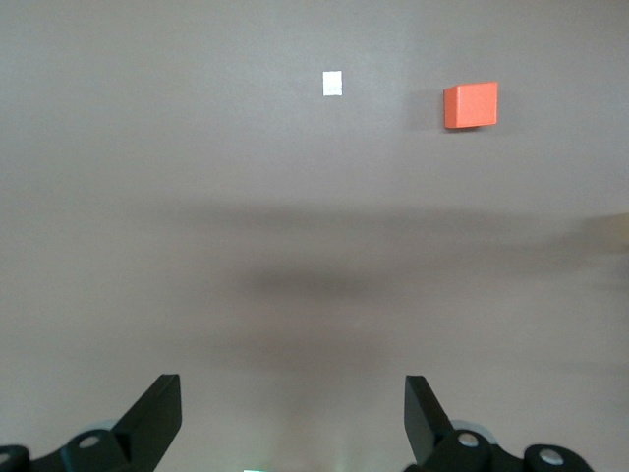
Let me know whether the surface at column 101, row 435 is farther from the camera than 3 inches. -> yep
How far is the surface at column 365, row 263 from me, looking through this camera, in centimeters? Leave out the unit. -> 55.8
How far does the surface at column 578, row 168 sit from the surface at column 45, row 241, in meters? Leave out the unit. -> 0.764
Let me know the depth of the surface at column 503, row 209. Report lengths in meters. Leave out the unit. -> 0.537
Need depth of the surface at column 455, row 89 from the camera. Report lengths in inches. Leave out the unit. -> 18.1
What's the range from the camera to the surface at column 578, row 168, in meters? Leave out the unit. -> 0.521
